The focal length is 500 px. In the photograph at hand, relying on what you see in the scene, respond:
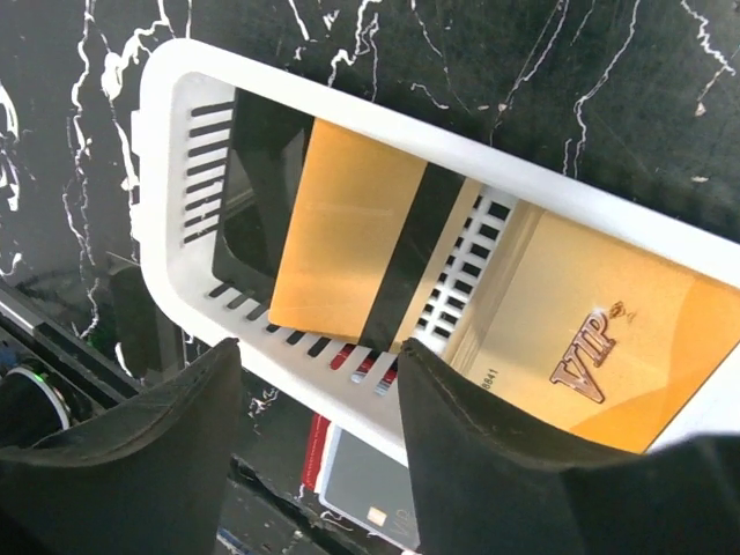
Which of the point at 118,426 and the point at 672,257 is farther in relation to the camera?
the point at 672,257

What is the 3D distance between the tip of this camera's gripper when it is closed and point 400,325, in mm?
43

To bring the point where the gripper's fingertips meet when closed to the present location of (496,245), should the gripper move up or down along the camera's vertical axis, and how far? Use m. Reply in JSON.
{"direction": "up", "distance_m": 0.030}

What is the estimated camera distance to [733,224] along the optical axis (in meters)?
0.140

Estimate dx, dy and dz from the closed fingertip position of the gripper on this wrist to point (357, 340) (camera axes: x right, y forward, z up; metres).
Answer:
(0.011, 0.042, -0.003)

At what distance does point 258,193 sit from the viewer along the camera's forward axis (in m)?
0.182

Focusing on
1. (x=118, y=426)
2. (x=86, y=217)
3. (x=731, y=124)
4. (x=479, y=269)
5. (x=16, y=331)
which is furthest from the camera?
(x=16, y=331)

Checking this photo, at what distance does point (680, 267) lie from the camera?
0.415ft

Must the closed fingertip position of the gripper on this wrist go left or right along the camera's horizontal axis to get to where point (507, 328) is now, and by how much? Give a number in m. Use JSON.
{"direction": "right", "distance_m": 0.056}

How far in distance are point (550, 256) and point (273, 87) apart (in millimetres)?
86

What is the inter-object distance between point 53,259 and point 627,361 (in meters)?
0.302

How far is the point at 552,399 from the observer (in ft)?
0.517

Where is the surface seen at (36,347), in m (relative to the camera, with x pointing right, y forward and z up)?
(-0.251, 0.353, -0.053)

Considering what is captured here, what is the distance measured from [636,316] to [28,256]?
1.086ft

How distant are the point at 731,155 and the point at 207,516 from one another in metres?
0.150

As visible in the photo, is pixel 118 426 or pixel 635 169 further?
pixel 635 169

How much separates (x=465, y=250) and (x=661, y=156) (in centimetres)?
5.9

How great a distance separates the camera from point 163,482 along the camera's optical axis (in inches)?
2.76

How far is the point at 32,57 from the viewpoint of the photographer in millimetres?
222

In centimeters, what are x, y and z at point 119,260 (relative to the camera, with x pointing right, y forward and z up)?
(-13.6, 26.1, 0.9)

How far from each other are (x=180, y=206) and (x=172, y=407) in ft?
0.360

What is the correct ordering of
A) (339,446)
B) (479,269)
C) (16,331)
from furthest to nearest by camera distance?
(16,331) > (339,446) > (479,269)

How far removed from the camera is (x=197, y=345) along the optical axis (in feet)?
0.868

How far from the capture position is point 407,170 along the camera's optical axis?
0.151 metres

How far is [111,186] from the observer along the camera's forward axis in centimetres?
23.7

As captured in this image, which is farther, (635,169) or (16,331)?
(16,331)

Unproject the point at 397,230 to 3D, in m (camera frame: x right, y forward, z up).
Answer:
(0.008, 0.163, 0.015)
